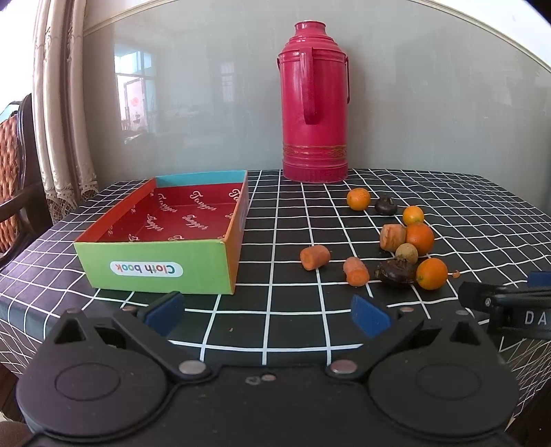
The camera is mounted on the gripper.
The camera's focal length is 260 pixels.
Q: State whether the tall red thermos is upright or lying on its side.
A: The thermos is standing upright.
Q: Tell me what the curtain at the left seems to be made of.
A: The curtain seems to be made of fabric.
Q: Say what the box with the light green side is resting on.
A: It is resting on a table covered with a dark cloth with white lines.
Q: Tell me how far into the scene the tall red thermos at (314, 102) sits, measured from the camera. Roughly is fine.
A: The distance from the camera to the tall red thermos at (314, 102) is 44 cm.
